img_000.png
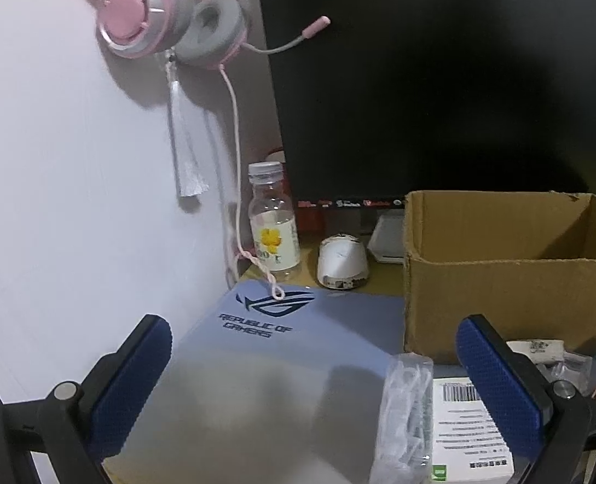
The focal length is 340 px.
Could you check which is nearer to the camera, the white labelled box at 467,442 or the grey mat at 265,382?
the white labelled box

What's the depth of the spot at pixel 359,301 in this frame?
about 36.6cm

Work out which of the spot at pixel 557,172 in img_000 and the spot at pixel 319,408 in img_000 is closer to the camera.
the spot at pixel 319,408 in img_000

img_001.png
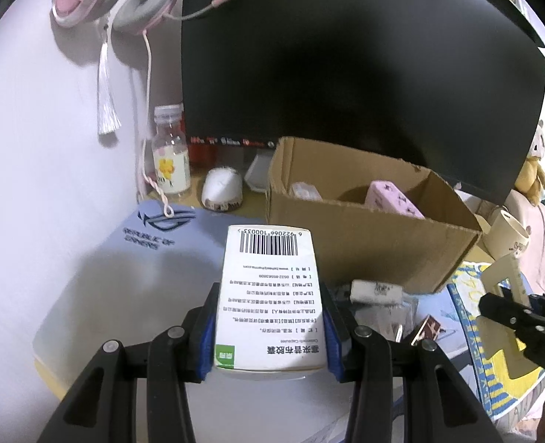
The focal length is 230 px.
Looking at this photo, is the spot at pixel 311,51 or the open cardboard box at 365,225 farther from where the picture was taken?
the spot at pixel 311,51

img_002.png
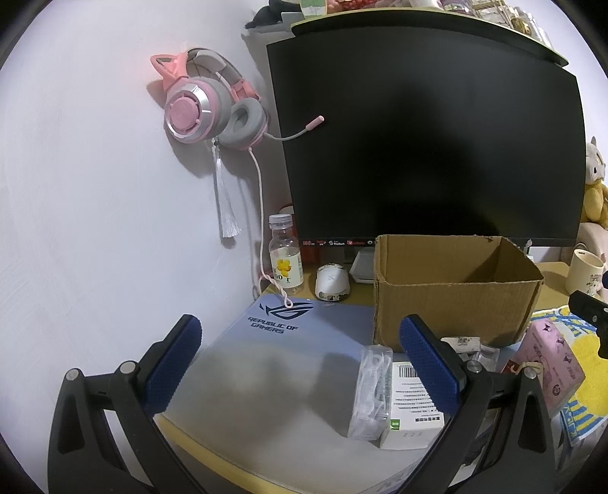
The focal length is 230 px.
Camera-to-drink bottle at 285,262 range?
about 41.0cm

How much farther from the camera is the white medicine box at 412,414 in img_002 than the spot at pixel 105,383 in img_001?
9.3cm

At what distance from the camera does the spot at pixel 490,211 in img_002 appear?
about 28.3cm

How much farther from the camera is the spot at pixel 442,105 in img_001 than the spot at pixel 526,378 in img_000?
15.3cm

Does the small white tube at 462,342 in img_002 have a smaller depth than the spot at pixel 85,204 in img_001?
yes

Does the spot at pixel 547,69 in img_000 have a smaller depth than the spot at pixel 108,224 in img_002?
no

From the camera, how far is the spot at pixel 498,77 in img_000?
about 26.1cm

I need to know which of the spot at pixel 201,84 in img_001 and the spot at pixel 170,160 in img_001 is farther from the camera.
the spot at pixel 170,160 in img_001

